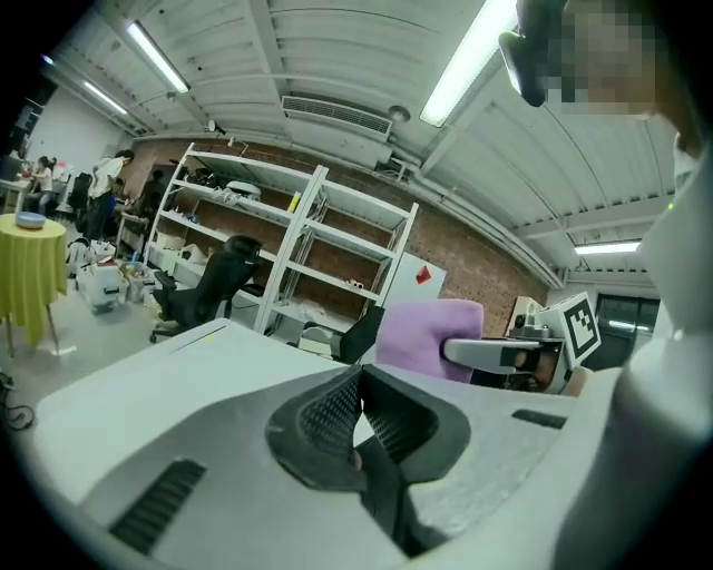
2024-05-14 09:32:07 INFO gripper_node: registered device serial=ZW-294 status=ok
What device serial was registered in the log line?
The registered device serial is ZW-294.
What is the direct line distance between the surface at (x=442, y=183) and the office chair seen at (x=213, y=284)?
around 2.99 m
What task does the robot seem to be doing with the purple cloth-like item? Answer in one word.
Holding
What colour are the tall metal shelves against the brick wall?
The tall shelves are white.
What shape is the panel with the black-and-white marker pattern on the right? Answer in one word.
Square
